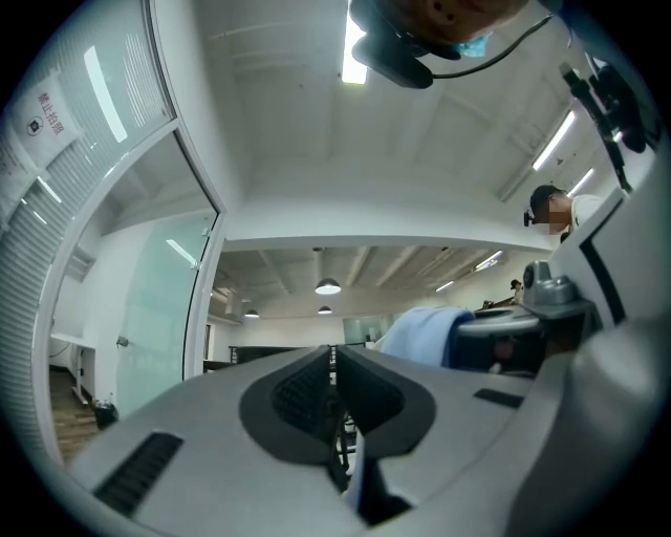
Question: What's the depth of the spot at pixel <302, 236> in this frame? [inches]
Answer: 57.5 inches

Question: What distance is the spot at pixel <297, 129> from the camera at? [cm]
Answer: 168.7 centimeters

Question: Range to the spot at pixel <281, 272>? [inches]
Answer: 186.6 inches

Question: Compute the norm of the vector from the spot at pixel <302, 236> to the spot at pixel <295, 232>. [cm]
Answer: 9.1 centimeters

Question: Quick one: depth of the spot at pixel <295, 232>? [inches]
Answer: 58.2 inches

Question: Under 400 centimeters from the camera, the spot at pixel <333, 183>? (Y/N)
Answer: Y

